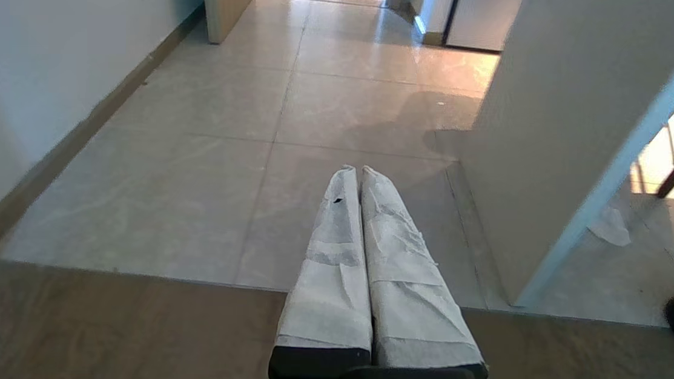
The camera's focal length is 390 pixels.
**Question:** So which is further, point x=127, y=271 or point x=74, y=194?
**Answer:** point x=74, y=194

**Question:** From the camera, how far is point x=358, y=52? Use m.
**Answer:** 2.14

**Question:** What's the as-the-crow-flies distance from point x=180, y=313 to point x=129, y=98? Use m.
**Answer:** 1.03

